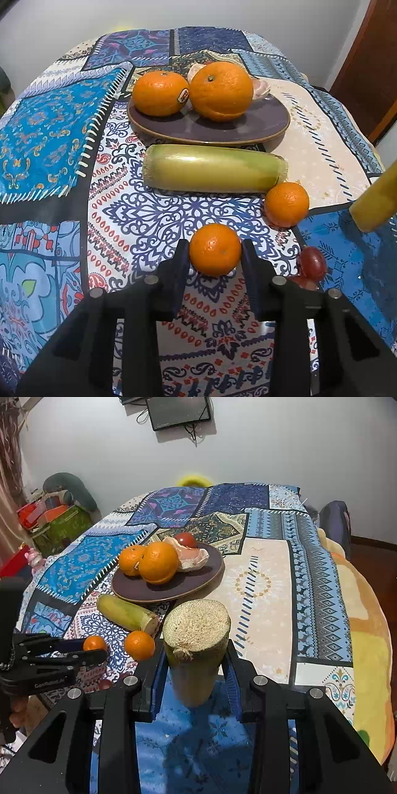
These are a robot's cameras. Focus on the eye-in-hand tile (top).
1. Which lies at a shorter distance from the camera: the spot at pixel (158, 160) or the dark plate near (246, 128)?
The spot at pixel (158, 160)
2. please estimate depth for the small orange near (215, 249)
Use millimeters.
Approximately 103 mm
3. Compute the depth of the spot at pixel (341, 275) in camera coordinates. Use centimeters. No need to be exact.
Approximately 12 cm
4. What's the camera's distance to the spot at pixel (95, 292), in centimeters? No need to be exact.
Approximately 7 cm
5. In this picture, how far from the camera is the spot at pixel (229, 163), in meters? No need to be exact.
Approximately 0.14 m
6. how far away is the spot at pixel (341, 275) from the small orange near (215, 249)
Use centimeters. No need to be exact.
Approximately 12 cm
